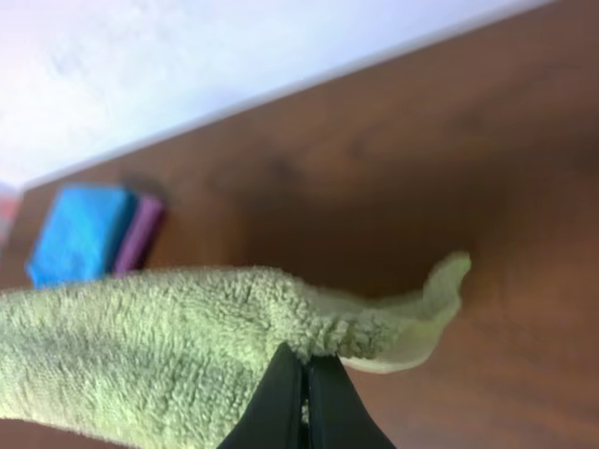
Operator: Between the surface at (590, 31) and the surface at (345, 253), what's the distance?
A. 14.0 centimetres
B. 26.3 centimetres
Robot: B.
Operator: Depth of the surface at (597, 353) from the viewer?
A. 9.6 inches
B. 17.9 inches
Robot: A.
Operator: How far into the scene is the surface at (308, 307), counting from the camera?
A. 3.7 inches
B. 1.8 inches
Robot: A.
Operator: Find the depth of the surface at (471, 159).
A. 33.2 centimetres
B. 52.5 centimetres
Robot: A.
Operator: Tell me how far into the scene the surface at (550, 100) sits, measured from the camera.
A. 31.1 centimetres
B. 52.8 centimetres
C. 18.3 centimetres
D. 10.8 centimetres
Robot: A.
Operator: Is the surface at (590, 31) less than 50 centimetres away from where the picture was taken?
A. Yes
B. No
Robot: A.
